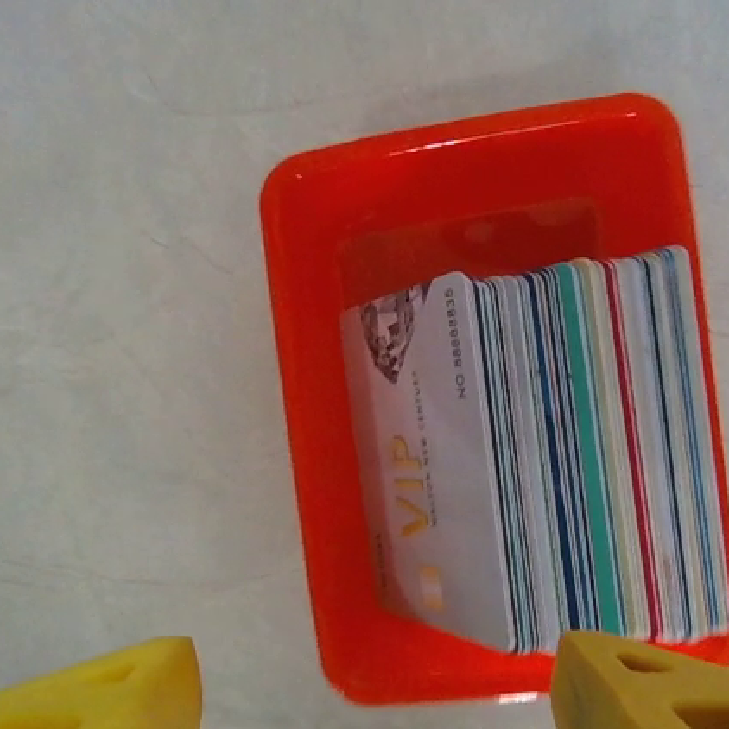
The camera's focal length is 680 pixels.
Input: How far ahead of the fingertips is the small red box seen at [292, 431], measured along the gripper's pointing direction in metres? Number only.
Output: 0.070
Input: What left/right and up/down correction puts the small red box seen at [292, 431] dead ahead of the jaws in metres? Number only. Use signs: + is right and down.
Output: (-0.018, -0.001)
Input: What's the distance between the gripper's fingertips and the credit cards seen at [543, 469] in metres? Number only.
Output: 0.069
